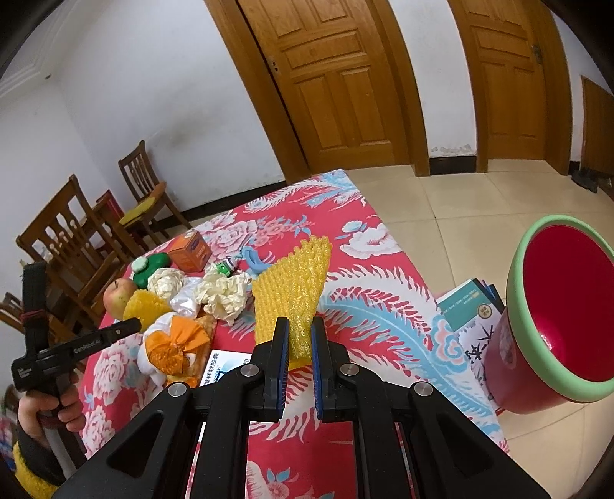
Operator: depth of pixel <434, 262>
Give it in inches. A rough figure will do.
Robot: 34 inches
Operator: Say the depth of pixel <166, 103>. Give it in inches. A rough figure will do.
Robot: 49 inches
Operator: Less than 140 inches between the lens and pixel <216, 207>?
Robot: yes
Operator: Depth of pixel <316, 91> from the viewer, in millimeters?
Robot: 1305 millimeters
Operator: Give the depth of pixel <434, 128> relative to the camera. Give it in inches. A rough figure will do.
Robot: 42 inches
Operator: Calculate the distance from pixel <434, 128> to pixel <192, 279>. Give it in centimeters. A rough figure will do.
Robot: 147 centimeters
